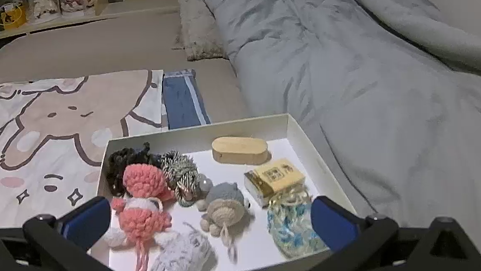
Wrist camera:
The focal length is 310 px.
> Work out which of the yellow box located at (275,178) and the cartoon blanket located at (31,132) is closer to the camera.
the yellow box
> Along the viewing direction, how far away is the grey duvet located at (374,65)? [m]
roughly 0.48 m
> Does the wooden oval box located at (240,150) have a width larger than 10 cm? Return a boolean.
false
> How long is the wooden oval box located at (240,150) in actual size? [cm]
roughly 9 cm
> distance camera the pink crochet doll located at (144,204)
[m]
roughly 0.38 m
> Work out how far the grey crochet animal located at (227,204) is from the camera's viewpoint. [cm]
roughly 37 cm
